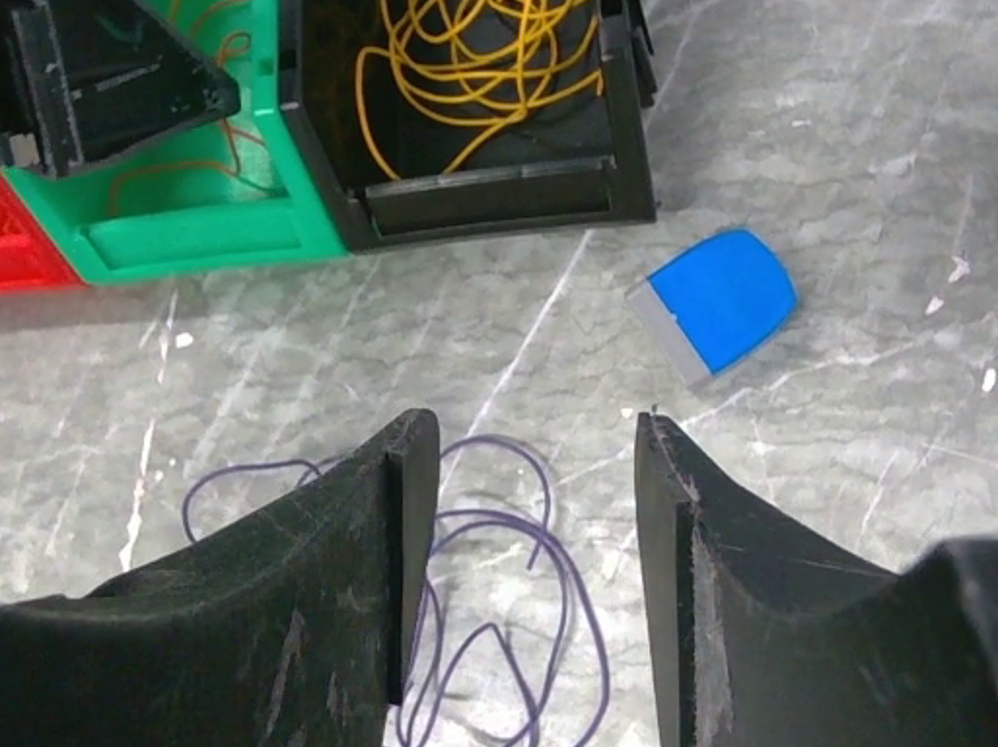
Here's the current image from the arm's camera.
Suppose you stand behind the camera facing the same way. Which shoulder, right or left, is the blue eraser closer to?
right
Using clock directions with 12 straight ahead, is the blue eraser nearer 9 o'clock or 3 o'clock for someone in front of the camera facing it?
9 o'clock
